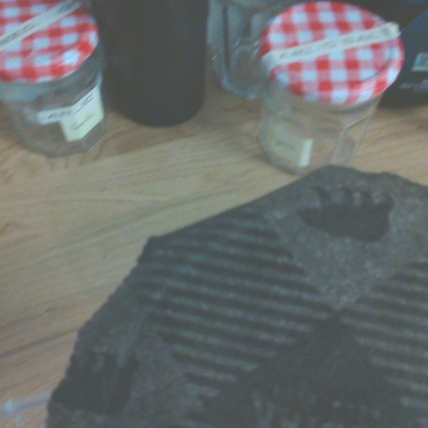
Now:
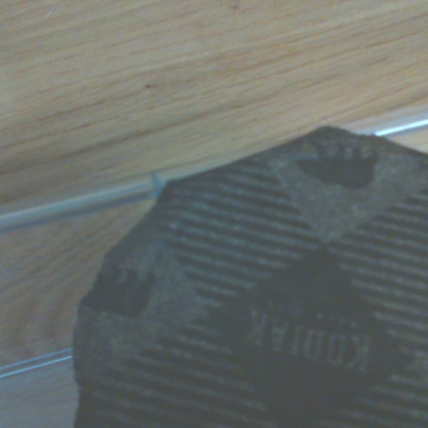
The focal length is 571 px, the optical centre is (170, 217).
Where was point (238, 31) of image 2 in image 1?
[105, 274]
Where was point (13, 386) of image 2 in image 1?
out of view
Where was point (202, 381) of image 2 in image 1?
out of view
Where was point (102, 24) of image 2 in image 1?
[21, 271]
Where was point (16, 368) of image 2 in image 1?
out of view
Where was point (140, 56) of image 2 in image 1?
[42, 293]
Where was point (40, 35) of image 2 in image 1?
out of view
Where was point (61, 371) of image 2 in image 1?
out of view
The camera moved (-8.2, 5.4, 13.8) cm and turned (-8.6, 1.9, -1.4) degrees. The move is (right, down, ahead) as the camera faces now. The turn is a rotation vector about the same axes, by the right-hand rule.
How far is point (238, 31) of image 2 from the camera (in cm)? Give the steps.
Match in image 1: (105, 274)
Lens distortion: small
With the camera's turn undone = (105, 274) rotated by (8.6, -1.9, 1.4) degrees = (86, 186)
Disparity in y = 186 - 31 = 155 px
Pixels from centre = 186 - 217 = -31 px
Depth = (focal length · move down - pixels from centre · move ahead) / disparity = (571 · 5.4 - (-31) · 13.8) / 155 = (3083.4 - (-427.8)) / 155 = 3511.2 / 155 = 22.7 cm
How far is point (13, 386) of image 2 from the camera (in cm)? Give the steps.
Match in image 1: out of view, so can't triangulate
Depth by eye ≈ 17.8 cm
